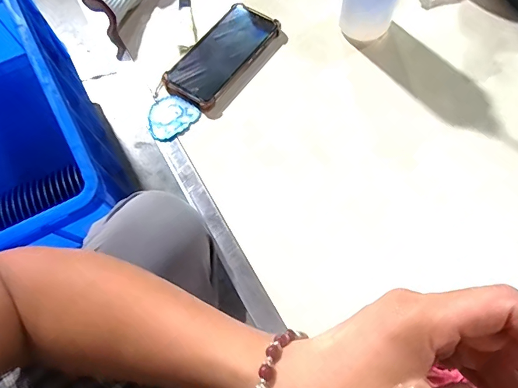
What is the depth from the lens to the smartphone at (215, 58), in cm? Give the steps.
Edge pixels: (261, 13), (180, 98)
True size across the view ~ 14.9 cm
Apparent size = sqrt((261 - 180)**2 + (98 - 13)**2) = 117 px
Focal length ~ 420 px
Depth = focal length * true size / apparent size = 420 * 14.9 / 117 = 53.5 cm
